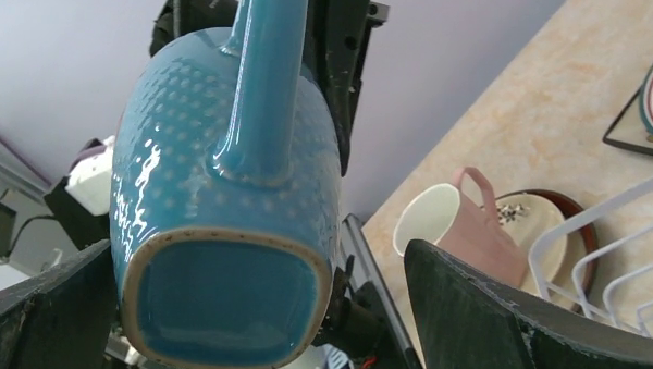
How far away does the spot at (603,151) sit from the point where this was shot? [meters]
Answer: 0.517 meters
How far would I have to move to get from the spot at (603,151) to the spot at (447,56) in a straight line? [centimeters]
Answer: 35.4 centimeters
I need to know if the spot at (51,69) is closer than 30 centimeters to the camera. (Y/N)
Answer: N
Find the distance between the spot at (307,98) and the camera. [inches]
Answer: 4.9 inches
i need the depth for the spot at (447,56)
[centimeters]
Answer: 80.9 centimeters
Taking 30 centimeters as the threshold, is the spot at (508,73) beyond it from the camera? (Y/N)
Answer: Y
